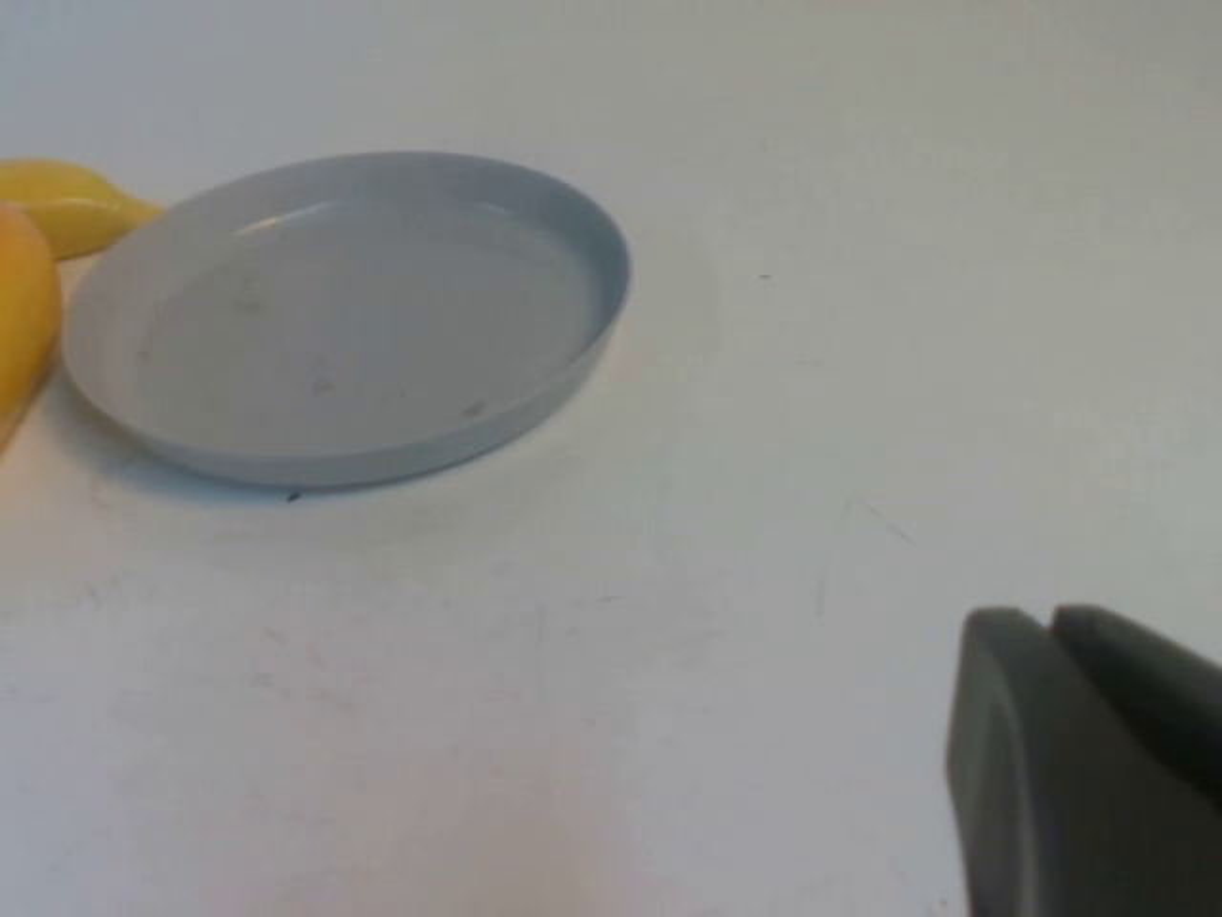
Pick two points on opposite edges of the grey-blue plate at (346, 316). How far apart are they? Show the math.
Physical span ≈ 19.2 cm
Edges: (67, 371), (631, 272)
Span in pixels = √((631 − 67)² + (371 − 272)²) = 573 px
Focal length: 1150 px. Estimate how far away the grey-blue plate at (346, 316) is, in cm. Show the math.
Depth = focal length × physical span / span in pixels = 1150 × 19.2 / 573 = 38.5 cm
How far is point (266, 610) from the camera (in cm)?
31.8
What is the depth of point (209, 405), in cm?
38.1
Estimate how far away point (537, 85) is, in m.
0.583
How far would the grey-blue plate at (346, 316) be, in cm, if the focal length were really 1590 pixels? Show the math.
Depth = focal length × physical span / span in pixels = 1590 × 19.2 / 573 = 53.3 cm
